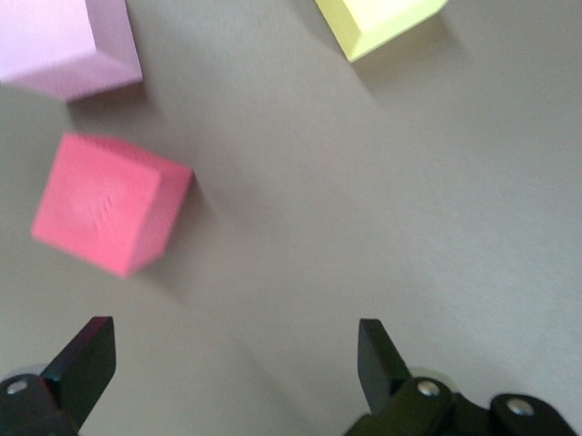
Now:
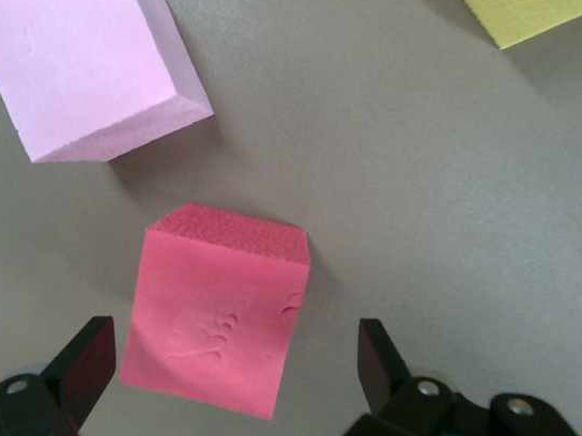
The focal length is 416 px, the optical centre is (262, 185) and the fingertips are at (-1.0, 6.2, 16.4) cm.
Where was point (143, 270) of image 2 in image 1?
[58, 164]
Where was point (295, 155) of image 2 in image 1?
[196, 116]
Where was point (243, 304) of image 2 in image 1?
[115, 192]
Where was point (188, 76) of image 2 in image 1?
[122, 45]
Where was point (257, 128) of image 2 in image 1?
[173, 94]
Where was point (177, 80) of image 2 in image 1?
[101, 41]
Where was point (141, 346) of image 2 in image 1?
[48, 213]
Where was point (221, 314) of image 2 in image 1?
[101, 198]
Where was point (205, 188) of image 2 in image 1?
[131, 132]
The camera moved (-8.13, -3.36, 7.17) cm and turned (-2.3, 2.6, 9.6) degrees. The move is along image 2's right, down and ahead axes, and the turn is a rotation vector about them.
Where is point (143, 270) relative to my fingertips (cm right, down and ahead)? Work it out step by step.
In image 1: (58, 164)
Lens distortion: small
Corrected for the turn = (58, 164) rotated by (2.3, -2.6, -9.6) degrees = (32, 183)
Parallax in x = 32 − 143 = -111 px
Pixels from centre = 32 − 262 = -230 px
Depth = (focal length × move right − pixels from centre × move ahead) / parallax = (416 × (-8.13) − (-230) × 7.17) / (-111) = (-3382.08 − (-1649.1)) / (-111) = -1732.98 / (-111) = 15.6 cm
Right of the camera = (x − centre x) × depth / focal length = (143 − 262) × 15.6 / 416 = -4.5 cm
Down from the camera = (y − centre y) × depth / focal length = (270 − 185) × 15.6 / 416 = 3.2 cm
Offset = (right, down, depth) − fingertips = (-4.5, 3.2, 15.6) − (-1.0, 6.2, 16.4) = (-3.5, -3.0, -0.8) cm
Would closing now pinch that exact spot? no
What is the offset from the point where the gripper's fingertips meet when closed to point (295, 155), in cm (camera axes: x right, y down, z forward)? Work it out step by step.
In image 1: (196, 116)
Lens distortion: small
Corrected for the turn = (196, 116) rotated by (2.3, -2.6, -9.6) degrees = (164, 112)
Parallax in x = 164 − 295 = -131 px
Pixels from centre = 164 − 262 = -98 px
Depth = (focal length × move right − pixels from centre × move ahead) / parallax = (416 × (-8.13) − (-98) × 7.17) / (-131) = (-3382.08 − (-702.66)) / (-131) = -2679.42 / (-131) = 20.5 cm
Right of the camera = (x − centre x) × depth / focal length = (295 − 262) × 20.5 / 416 = 1.6 cm
Down from the camera = (y − centre y) × depth / focal length = (155 − 185) × 20.5 / 416 = -1.5 cm
Offset = (right, down, depth) − fingertips = (1.6, -1.5, 20.5) − (-1.0, 6.2, 16.4) = (2.6, -7.7, 4.1) cm
Would closing now pinch that exact spot? no
